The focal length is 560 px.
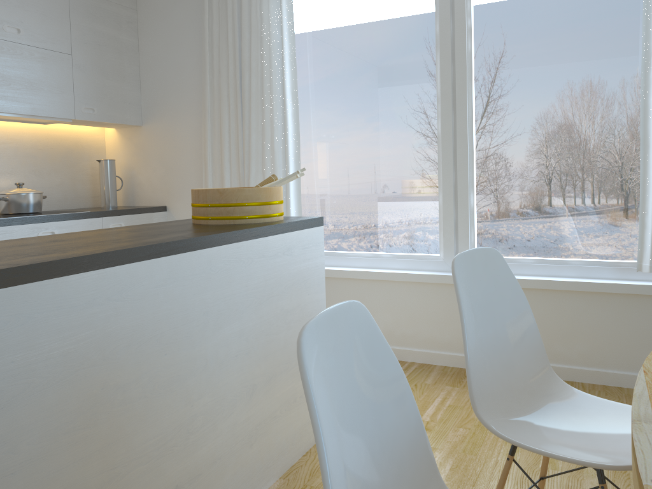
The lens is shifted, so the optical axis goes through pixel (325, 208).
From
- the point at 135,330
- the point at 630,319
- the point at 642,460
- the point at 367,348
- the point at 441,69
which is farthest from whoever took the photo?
the point at 441,69

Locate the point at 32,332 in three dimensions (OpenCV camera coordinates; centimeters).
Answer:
(-62, 26, 120)

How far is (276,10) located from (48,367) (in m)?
2.89

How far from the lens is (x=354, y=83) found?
3.55 metres

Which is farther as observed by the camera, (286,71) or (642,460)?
(286,71)

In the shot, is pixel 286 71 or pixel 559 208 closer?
pixel 559 208

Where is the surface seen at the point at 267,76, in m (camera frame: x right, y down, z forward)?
(-0.37, -0.85, 3.62)

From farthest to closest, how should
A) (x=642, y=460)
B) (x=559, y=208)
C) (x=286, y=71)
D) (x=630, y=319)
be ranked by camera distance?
(x=286, y=71), (x=559, y=208), (x=630, y=319), (x=642, y=460)

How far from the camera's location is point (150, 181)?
421 cm

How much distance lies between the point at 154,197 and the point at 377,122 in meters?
1.80

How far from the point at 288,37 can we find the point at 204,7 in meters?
0.69

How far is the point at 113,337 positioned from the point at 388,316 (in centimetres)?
227

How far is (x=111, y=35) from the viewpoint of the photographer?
3.95 metres

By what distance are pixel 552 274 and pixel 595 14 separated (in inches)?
54.6

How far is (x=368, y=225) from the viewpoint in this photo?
357 centimetres

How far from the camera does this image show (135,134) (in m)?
4.25

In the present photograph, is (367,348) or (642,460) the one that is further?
(367,348)

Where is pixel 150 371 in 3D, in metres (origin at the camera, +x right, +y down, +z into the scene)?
(-0.47, 0.44, 1.51)

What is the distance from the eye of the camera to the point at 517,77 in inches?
123

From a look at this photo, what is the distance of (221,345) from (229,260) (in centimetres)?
27

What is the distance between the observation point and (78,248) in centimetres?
147

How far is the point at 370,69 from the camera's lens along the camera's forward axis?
350 centimetres

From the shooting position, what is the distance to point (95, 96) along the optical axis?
383cm
